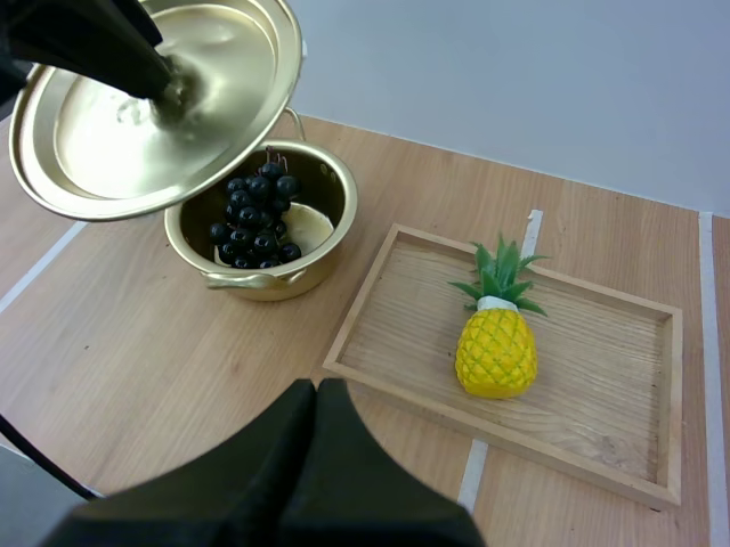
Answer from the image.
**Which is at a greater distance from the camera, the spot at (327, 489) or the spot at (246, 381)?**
the spot at (246, 381)

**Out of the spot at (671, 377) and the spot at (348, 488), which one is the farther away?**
the spot at (671, 377)

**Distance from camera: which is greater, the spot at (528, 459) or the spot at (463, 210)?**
the spot at (463, 210)

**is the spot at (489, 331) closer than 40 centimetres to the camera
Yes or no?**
yes

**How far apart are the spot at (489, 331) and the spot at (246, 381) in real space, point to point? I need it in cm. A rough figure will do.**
around 20 centimetres

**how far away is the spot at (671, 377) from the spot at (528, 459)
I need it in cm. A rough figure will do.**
around 13 centimetres

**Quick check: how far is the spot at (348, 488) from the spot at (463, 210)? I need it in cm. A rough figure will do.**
around 43 centimetres

